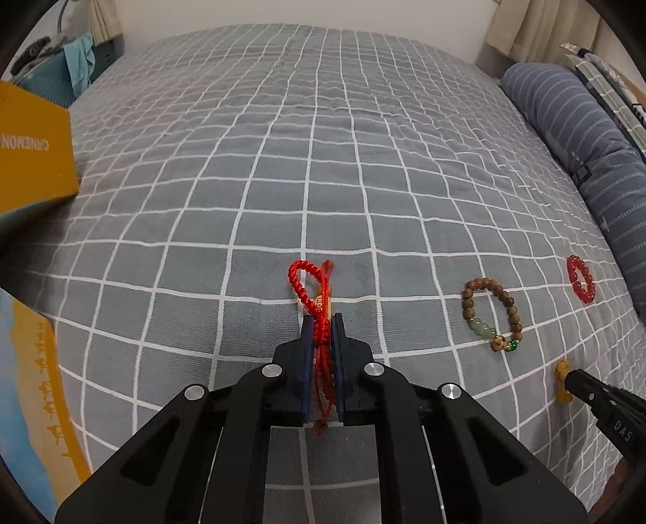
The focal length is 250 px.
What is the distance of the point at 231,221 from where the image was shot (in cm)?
17.6

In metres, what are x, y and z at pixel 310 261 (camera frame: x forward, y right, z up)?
(0.165, -0.008, 0.000)

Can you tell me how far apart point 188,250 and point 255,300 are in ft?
0.207

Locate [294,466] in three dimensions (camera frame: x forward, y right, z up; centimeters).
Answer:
(9.5, -1.5, -10.5)

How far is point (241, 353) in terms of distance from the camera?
5.03 inches

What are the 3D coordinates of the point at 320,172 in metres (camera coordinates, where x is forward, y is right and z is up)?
(0.220, -0.002, 0.083)

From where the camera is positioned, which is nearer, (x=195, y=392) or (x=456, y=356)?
(x=195, y=392)

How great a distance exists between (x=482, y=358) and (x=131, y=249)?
269mm

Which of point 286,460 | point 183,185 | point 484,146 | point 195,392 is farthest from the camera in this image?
point 484,146

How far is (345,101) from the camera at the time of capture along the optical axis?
1.074 feet

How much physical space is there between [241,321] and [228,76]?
1.609ft

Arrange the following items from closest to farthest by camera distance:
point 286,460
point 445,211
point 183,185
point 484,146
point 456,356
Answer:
point 286,460, point 456,356, point 183,185, point 445,211, point 484,146

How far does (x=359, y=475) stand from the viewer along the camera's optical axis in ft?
0.310

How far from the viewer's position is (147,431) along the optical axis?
0.132 ft

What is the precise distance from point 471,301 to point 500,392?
0.072 m

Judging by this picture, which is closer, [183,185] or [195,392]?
[195,392]

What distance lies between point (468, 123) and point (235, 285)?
1.651ft

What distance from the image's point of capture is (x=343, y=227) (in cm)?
18.5

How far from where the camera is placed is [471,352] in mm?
138

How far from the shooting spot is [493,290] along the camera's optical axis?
16.6cm

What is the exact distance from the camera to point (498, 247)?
0.649 feet

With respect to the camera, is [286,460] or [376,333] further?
[376,333]

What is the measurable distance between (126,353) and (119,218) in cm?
12.6
